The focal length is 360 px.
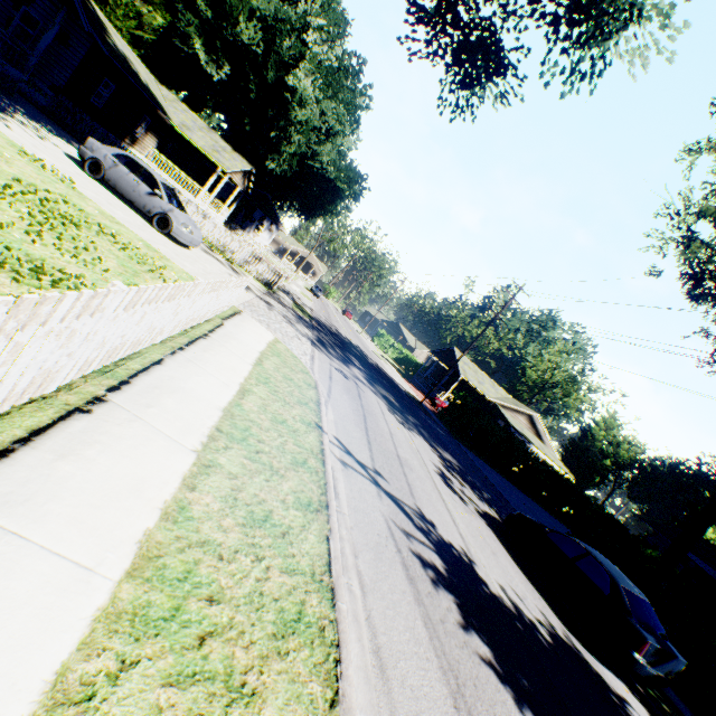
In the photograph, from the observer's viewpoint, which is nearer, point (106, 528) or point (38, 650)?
point (38, 650)

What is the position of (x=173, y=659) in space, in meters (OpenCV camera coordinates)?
(-1.15, 1.89, 2.25)

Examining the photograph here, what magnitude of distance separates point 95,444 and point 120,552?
3.59 ft

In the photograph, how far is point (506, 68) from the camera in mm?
14555

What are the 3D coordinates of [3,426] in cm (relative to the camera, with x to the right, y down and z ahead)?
(-271, 53, 274)

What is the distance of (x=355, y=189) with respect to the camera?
125ft

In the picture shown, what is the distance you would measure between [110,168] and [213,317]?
29.3 feet

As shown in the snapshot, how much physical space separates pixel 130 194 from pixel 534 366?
77839mm

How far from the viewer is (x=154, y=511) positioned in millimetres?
3055

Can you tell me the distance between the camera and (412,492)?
866 cm

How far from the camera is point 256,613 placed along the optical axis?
9.56 feet

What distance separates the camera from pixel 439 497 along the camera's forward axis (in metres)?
9.97

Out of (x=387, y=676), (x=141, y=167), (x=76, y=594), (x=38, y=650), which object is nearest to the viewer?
(x=38, y=650)

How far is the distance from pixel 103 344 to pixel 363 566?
4.10 metres

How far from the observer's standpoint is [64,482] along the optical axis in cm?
271

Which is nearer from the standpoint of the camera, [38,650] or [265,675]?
[38,650]

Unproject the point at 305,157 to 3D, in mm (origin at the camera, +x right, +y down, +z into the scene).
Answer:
(-5581, -21544, 38406)

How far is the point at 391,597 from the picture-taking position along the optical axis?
4.56 m

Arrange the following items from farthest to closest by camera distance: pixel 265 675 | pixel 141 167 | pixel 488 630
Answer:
pixel 141 167 → pixel 488 630 → pixel 265 675

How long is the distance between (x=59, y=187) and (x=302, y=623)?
11849 millimetres

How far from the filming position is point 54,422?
3100mm

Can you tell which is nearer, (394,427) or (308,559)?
(308,559)

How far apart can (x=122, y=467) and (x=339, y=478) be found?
12.9ft
